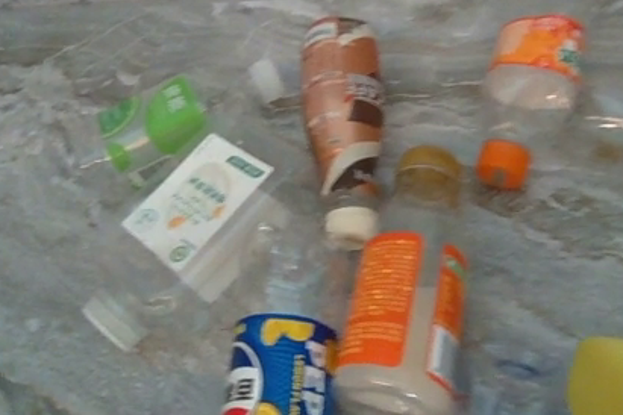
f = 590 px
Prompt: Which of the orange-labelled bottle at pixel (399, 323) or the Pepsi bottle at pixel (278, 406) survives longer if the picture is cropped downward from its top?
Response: The Pepsi bottle.

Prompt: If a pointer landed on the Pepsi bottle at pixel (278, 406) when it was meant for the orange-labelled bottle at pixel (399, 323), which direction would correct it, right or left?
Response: Right.

